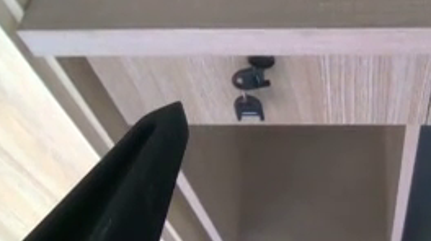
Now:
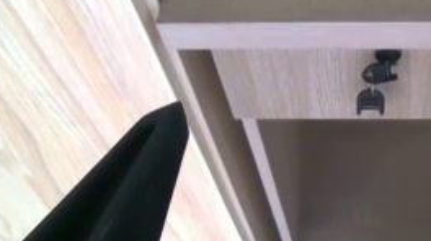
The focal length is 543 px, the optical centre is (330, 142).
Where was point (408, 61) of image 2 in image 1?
[284, 67]
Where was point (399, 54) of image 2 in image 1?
[272, 60]
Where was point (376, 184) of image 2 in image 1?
[318, 188]
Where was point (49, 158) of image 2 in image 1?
out of view
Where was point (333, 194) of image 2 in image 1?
[275, 198]
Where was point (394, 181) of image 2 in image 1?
[336, 185]
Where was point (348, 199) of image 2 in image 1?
[289, 203]
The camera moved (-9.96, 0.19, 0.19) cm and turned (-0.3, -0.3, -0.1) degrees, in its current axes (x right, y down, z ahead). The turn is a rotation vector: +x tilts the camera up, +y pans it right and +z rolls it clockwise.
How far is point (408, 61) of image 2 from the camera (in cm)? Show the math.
Match in image 1: (284, 67)
Lens distortion: small
Corrected for the turn = (284, 67) rotated by (0.3, 0.3, 0.1) degrees = (287, 64)
Shift in x = 287 - 408 = -121 px
Pixels from centre = 287 - 330 = -43 px
Depth = (focal length * move right - pixels from centre * move ahead) / shift = (543 * (-9.96) - (-43) * 0.19) / (-121) = (-5408.28 - (-8.17)) / (-121) = -5400.11 / (-121) = 44.6 cm
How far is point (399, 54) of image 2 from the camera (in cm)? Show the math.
Match in image 1: (272, 60)
Lens distortion: small
Corrected for the turn = (272, 60) rotated by (0.3, 0.3, 0.1) degrees = (275, 57)
Shift in x = 275 - 399 = -124 px
Pixels from centre = 275 - 330 = -55 px
Depth = (focal length * move right - pixels from centre * move ahead) / shift = (543 * (-9.96) - (-55) * 0.19) / (-124) = (-5408.28 - (-10.45)) / (-124) = -5397.83 / (-124) = 43.5 cm
